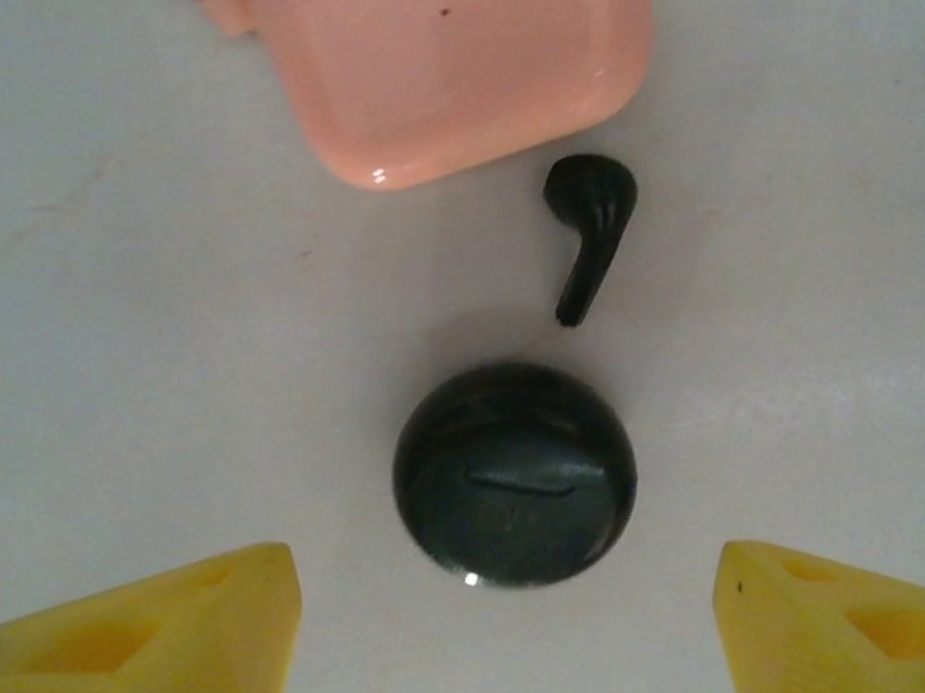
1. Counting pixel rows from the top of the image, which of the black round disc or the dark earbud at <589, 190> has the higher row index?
the black round disc
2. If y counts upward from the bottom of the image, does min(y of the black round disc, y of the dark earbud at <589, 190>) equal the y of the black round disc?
yes
